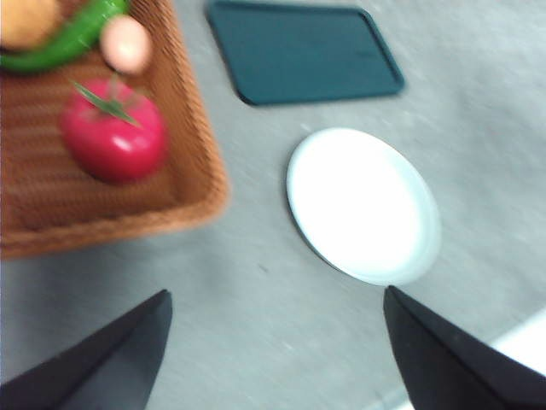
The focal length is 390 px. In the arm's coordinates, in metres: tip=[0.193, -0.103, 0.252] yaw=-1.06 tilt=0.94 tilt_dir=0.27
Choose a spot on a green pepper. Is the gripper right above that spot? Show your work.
Green pepper: at (77, 38)
Where the gripper would land: (191, 386)
Offset right in the image ≈ -0.147 m
Offset up in the image ≈ 0.290 m
Image right, in the arm's axes = (cos(yaw), sin(yaw)) = (cos(-1.06), sin(-1.06)) = (0.489, -0.872)
Image up, in the arm's axes = (-sin(yaw), cos(yaw)) = (0.872, 0.489)
Move = offset right × image right + offset up × image up = -0.147 × (0.489, -0.872) + 0.290 × (0.872, 0.489) = (0.181, 0.270) m
Target = tip + move = (0.193, -0.103) + (0.181, 0.270) = (0.374, 0.167) m
Distance to move = √(0.181² + 0.270²) = 0.325 m
Lined up (within 0.02 m)? 0.325 ≥ 0.02, so no
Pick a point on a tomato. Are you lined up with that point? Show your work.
Tomato: at (113, 128)
Where the gripper would land: (191, 386)
Offset right in the image ≈ -0.089 m
Offset up in the image ≈ 0.167 m
Image right, in the arm's axes = (cos(yaw), sin(yaw)) = (cos(-1.06), sin(-1.06)) = (0.489, -0.872)
Image up, in the arm's axes = (-sin(yaw), cos(yaw)) = (0.872, 0.489)
Move = offset right × image right + offset up × image up = -0.089 × (0.489, -0.872) + 0.167 × (0.872, 0.489) = (0.102, 0.159) m
Target = tip + move = (0.193, -0.103) + (0.102, 0.159) = (0.295, 0.056) m
Distance to move = √(0.102² + 0.159²) = 0.189 m
Lined up (within 0.02 m)? 0.189 ≥ 0.02, so no
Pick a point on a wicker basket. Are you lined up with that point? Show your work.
Wicker basket: at (57, 208)
Where the gripper would land: (191, 386)
Offset right in the image ≈ -0.129 m
Offset up in the image ≈ 0.131 m
Image right, in the arm's axes = (cos(yaw), sin(yaw)) = (cos(-1.06), sin(-1.06)) = (0.489, -0.872)
Image up, in the arm's axes = (-sin(yaw), cos(yaw)) = (0.872, 0.489)
Move = offset right × image right + offset up × image up = -0.129 × (0.489, -0.872) + 0.131 × (0.872, 0.489) = (0.051, 0.177) m
Target = tip + move = (0.193, -0.103) + (0.051, 0.177) = (0.244, 0.074) m
Distance to move = √(0.051² + 0.177²) = 0.184 m
Lined up (within 0.02 m)? 0.184 ≥ 0.02, so no
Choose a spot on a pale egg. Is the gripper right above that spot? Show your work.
Pale egg: at (125, 42)
Where the gripper would land: (191, 386)
Offset right in the image ≈ -0.104 m
Offset up in the image ≈ 0.290 m
Image right, in the arm's axes = (cos(yaw), sin(yaw)) = (cos(-1.06), sin(-1.06)) = (0.489, -0.872)
Image up, in the arm's axes = (-sin(yaw), cos(yaw)) = (0.872, 0.489)
Move = offset right × image right + offset up × image up = -0.104 × (0.489, -0.872) + 0.290 × (0.872, 0.489) = (0.202, 0.232) m
Target = tip + move = (0.193, -0.103) + (0.202, 0.232) = (0.395, 0.129) m
Distance to move = √(0.202² + 0.232²) = 0.308 m
Lined up (within 0.02 m)? 0.308 ≥ 0.02, so no
